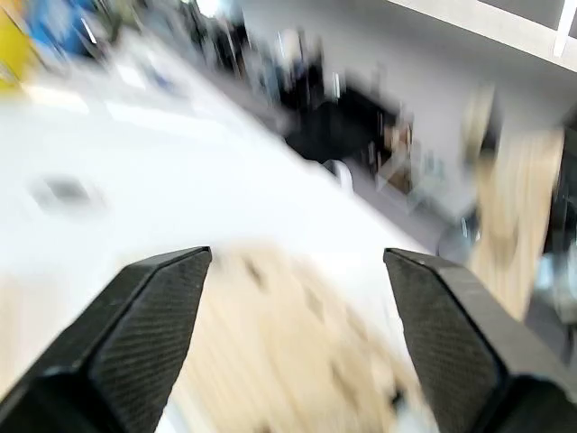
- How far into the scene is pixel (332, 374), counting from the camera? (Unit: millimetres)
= 236
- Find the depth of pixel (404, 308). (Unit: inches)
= 3.2
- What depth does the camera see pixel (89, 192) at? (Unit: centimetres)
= 28.1
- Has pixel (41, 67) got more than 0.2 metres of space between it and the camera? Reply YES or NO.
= YES
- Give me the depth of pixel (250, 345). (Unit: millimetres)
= 211
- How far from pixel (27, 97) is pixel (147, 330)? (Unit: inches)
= 18.7
